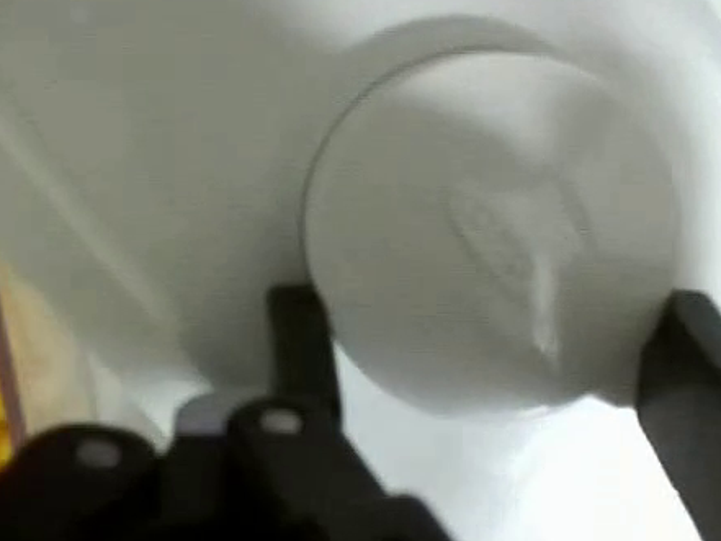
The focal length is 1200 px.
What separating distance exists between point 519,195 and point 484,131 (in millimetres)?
10

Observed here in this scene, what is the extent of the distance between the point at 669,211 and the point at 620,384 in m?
0.025

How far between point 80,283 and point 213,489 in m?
0.058

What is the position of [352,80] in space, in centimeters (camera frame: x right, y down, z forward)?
(-0.1, -2.7, 16.7)

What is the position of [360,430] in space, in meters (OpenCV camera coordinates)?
(0.000, 0.024, 0.180)

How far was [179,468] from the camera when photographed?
124 mm

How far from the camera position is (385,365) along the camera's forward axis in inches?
6.64

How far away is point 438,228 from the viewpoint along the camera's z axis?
0.166m

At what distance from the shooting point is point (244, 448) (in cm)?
12.1

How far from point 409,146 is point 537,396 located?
0.131 feet

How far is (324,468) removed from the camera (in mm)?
117

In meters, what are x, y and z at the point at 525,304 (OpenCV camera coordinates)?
(0.023, 0.005, 0.169)

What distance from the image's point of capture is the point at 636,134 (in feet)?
0.544

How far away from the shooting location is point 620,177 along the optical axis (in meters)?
0.167

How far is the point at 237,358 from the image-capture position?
0.575 ft

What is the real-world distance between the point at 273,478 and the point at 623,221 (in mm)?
74

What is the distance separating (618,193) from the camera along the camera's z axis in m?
0.167
